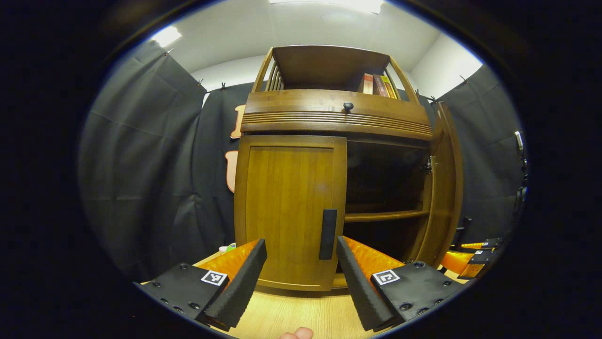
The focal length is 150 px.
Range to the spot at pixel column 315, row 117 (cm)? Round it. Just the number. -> 36
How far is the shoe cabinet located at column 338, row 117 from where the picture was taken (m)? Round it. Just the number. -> 0.36
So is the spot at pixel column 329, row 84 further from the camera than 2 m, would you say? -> no
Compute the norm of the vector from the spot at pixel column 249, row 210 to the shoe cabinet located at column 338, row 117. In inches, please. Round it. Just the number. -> 14
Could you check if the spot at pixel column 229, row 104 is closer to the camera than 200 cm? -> yes
